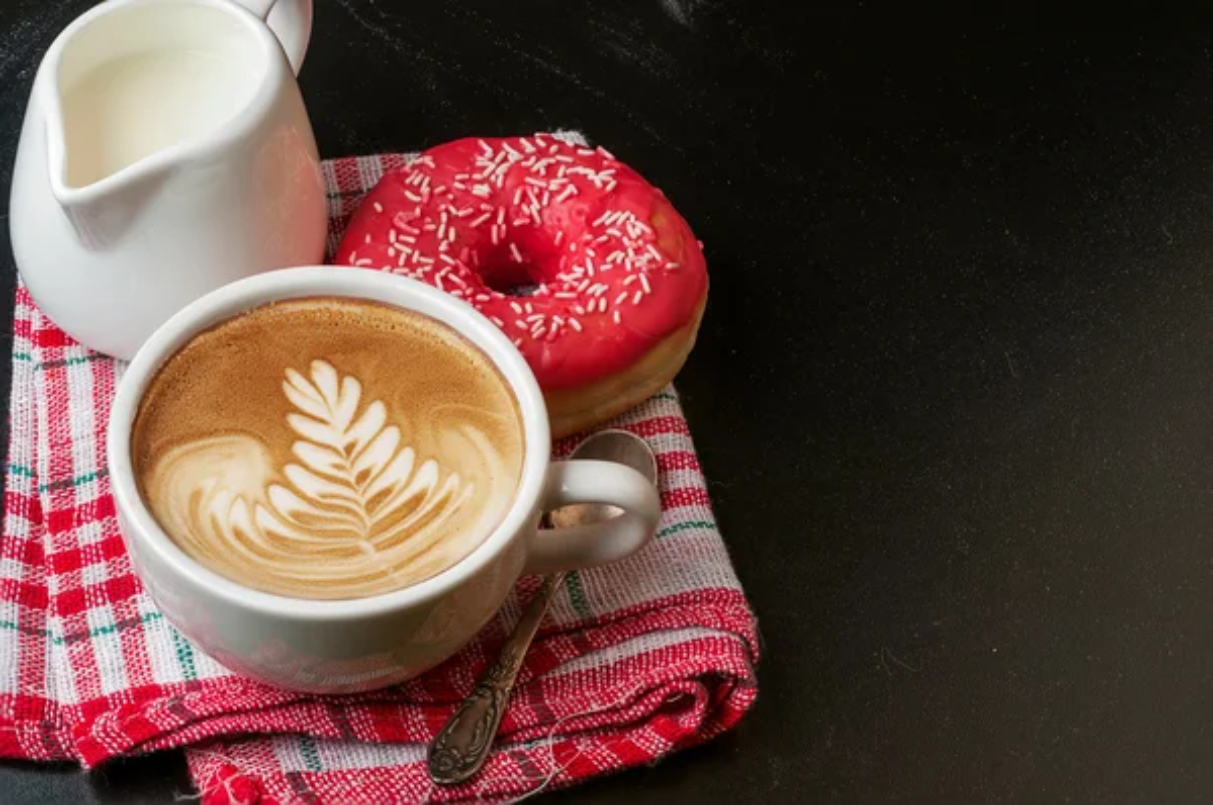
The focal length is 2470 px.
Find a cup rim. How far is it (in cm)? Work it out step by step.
Pixel: (356, 290)
Edge pixels: (110, 431), (546, 427)
Size in pixels = sqrt((546 - 110)^2 + (431 - 427)^2) = 436 px
Physical size: about 9.7 cm
Distance from the camera = focal length * physical size / size in pixels = 2470 * 9.7 / 436 = 55.0 cm
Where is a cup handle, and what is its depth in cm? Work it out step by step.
Pixel: (595, 532)
Edge pixels: (524, 569), (645, 480)
Size in pixels = sqrt((645 - 524)^2 + (569 - 480)^2) = 150 px
Physical size: about 3.4 cm
Distance from the camera = focal length * physical size / size in pixels = 2470 * 3.4 / 150 = 56.0 cm
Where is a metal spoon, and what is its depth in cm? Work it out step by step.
Pixel: (502, 674)
Edge pixels: (441, 783), (627, 435)
Size in pixels = sqrt((627 - 441)^2 + (783 - 435)^2) = 395 px
Physical size: about 9.1 cm
Distance from the camera = focal length * physical size / size in pixels = 2470 * 9.1 / 395 = 56.9 cm
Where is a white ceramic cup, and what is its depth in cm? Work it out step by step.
Pixel: (403, 611)
Edge pixels: (120, 522), (658, 514)
Size in pixels = sqrt((658 - 120)^2 + (522 - 514)^2) = 538 px
Physical size: about 11.6 cm
Distance from the camera = focal length * physical size / size in pixels = 2470 * 11.6 / 538 = 53.3 cm
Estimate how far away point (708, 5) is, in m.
0.783
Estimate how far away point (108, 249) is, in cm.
59.1
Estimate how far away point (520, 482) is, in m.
0.541
